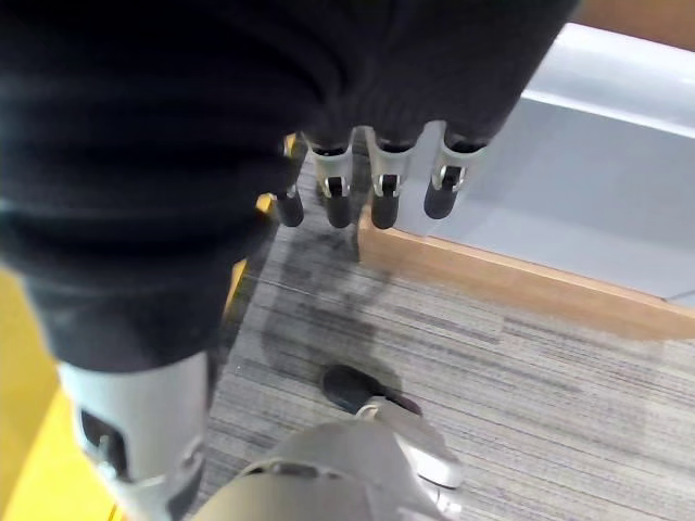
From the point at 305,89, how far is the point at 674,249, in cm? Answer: That's roughly 35.3 cm.
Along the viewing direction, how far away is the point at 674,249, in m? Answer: I'd estimate 0.275 m.
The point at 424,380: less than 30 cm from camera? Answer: nope
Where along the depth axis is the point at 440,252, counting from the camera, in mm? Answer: Looks like 452 mm.
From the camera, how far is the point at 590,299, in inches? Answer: It's about 17.3 in away.
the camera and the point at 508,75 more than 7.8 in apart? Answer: nope
